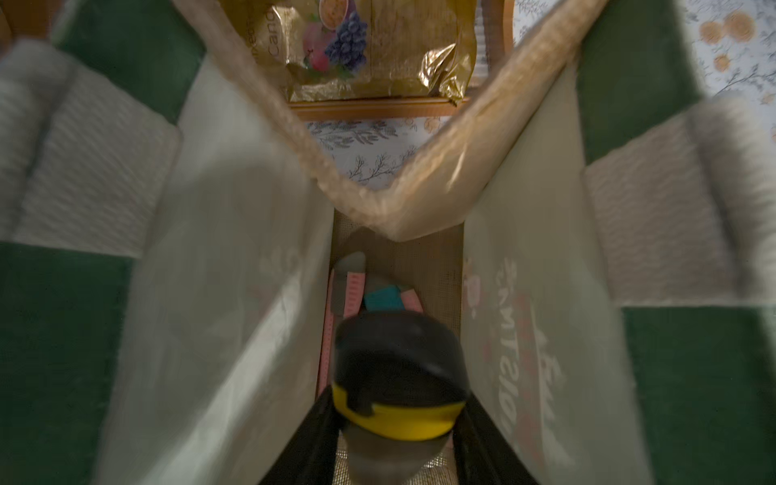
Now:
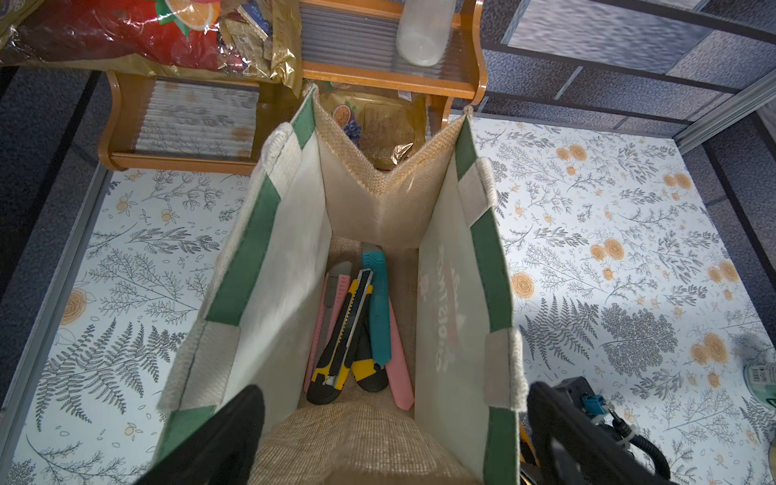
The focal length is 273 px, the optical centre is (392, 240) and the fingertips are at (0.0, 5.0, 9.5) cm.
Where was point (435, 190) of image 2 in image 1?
[503, 148]
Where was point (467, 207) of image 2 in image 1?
[617, 243]
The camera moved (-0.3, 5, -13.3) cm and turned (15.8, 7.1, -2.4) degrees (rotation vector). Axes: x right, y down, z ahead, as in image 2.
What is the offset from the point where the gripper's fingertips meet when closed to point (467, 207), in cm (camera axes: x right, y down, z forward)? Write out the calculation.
In image 1: (617, 243)
Lens distortion: small
Corrected for the turn = (617, 243) rotated by (-15.8, -7.1, 2.4) degrees = (572, 325)
Shift in y = 325 - 207 = 118 px
Pixels from centre = 325 - 240 = 85 px
Depth = (focal length · move down - pixels from centre · move ahead) / shift = (273 · 5 - 85 · (-13.3)) / 118 = (1365 - (-1130.5)) / 118 = 2495.5 / 118 = 21.1 cm
Right of the camera ≈ 5.8 cm
Down from the camera ≈ -2.4 cm
From the fingertips = (right, down, depth) - fingertips = (5.8, -2.4, 21.1) - (0.0, 5.0, 9.5) = (5.8, -7.4, 11.6) cm
Between the fingers? no
